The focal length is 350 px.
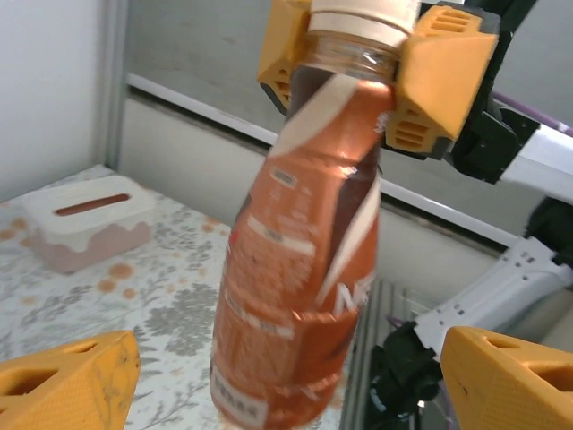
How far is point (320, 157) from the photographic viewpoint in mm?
109

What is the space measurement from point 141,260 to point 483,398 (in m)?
0.648

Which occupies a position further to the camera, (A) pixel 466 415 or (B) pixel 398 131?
(B) pixel 398 131

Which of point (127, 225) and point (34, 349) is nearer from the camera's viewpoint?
point (34, 349)

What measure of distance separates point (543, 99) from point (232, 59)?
24.45 inches

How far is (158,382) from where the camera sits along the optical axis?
0.474 metres

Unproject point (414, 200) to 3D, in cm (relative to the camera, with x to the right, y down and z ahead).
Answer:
(29.0, -3.3, 77.0)

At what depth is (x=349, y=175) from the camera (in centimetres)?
11.0

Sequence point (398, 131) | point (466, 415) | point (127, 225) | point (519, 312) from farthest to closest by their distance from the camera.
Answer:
point (127, 225) → point (519, 312) → point (398, 131) → point (466, 415)

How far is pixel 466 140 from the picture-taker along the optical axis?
258mm

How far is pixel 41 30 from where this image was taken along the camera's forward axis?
25.54 inches

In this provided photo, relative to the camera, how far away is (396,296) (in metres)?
0.809

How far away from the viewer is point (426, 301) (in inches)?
32.77

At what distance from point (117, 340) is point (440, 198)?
0.783 meters

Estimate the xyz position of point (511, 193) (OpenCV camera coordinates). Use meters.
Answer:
(0.470, -0.044, 0.717)

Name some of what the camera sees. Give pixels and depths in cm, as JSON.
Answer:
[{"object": "low tissue box", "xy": [85, 220], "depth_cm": 56.0}]

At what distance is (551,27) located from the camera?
0.599 metres

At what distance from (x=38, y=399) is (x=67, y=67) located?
2.816 ft
